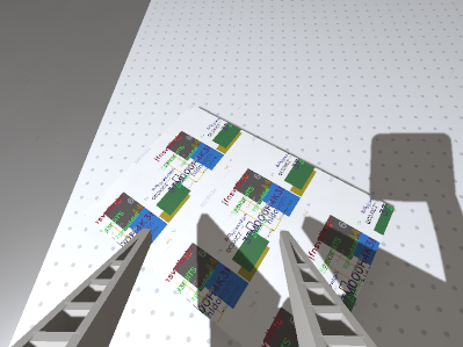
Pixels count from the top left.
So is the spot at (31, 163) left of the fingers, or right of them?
left
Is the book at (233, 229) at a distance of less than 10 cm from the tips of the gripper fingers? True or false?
true
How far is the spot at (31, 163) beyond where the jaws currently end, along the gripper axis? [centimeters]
~11.0 cm
